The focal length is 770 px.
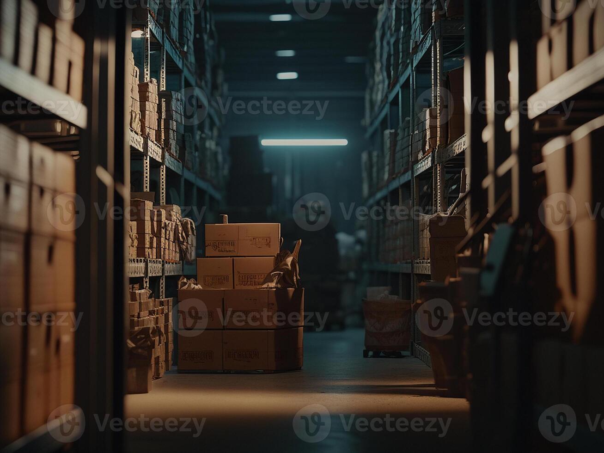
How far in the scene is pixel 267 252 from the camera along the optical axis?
9.19m

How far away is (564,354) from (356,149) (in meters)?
15.8

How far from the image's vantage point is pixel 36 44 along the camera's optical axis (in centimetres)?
374

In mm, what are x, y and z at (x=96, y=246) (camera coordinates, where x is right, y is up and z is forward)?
(-1103, -108, 4092)

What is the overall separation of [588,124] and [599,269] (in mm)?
775

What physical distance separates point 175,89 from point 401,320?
464 cm

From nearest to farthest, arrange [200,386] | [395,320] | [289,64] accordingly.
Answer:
[200,386]
[395,320]
[289,64]

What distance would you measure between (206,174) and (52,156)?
8940mm

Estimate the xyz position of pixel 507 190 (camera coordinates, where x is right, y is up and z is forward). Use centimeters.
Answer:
(114, 20, 430)

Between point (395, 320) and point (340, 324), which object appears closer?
point (395, 320)

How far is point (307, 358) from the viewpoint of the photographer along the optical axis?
33.7 feet

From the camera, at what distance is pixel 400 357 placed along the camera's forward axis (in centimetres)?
1023

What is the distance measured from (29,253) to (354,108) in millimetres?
16467

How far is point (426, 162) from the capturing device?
9279mm

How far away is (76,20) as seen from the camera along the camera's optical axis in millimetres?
4383

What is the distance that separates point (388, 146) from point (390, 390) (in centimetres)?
589

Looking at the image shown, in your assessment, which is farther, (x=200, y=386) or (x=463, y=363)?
(x=200, y=386)

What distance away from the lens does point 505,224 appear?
3.81 m

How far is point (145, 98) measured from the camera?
8.22m

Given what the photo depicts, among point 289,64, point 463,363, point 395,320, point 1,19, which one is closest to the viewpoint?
point 1,19

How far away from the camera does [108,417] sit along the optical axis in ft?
13.3

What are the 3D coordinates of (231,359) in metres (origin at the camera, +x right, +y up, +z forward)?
(-0.80, -1.50, 8.62)

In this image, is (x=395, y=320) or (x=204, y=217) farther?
(x=204, y=217)
